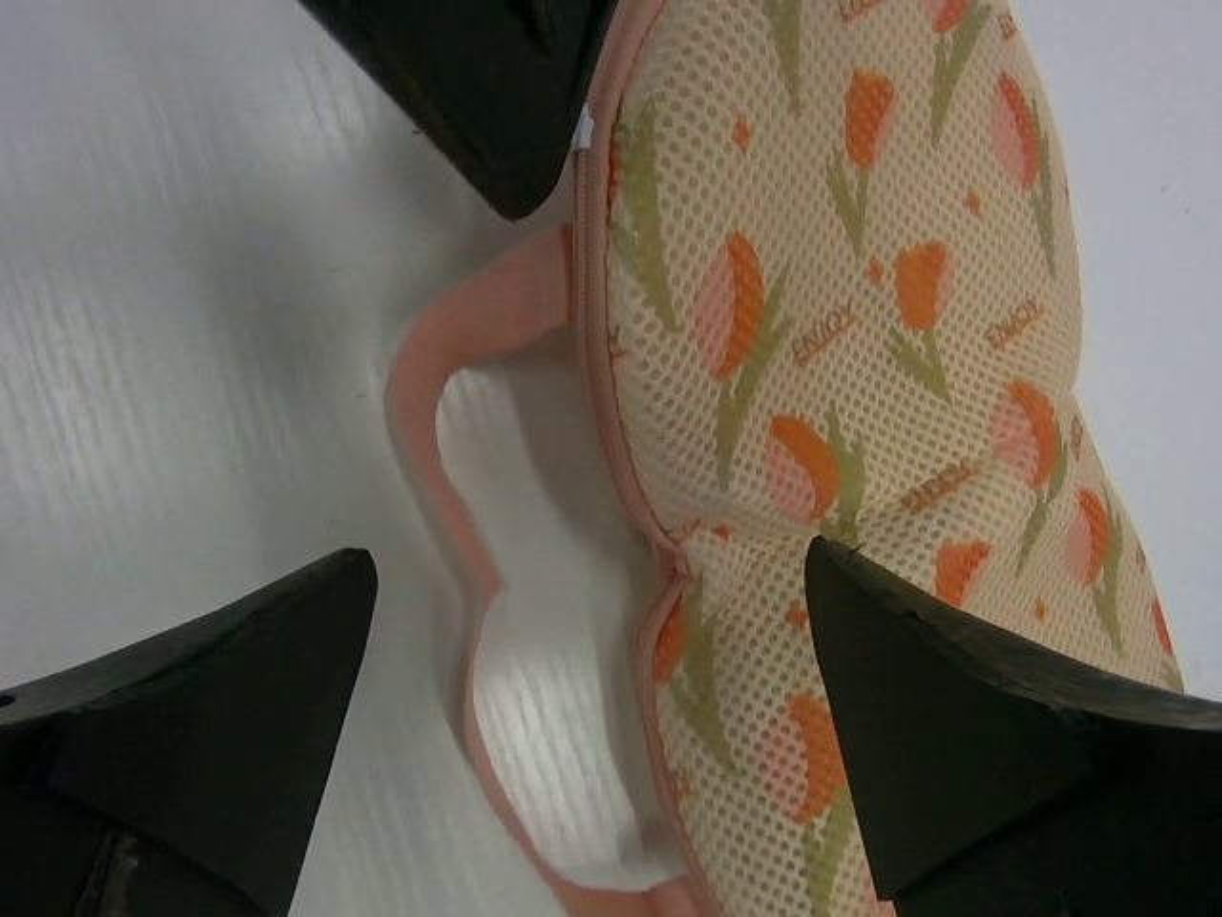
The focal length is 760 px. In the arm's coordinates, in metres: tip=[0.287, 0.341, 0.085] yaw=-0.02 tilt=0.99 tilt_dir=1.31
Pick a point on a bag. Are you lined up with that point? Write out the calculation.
Bag: at (858, 287)
Spot straight below the gripper: (523, 550)
Offset right in the image: about 0.070 m
Offset up in the image: about 0.062 m
Image right, in the arm's axes = (cos(yaw), sin(yaw)) = (cos(-0.02), sin(-0.02)) = (1.000, -0.020)
Image up, in the arm's axes = (-sin(yaw), cos(yaw)) = (0.020, 1.000)
Move = offset right * image right + offset up * image up = 0.070 * (1.000, -0.020) + 0.062 * (0.020, 1.000) = (0.071, 0.061) m
New position = tip + move = (0.287, 0.341) + (0.071, 0.061) = (0.358, 0.402) m
Distance to move = sqrt(0.071^2 + 0.061^2) = 0.094 m
Lined up (within 0.02 m)? 0.094 >= 0.02, so no
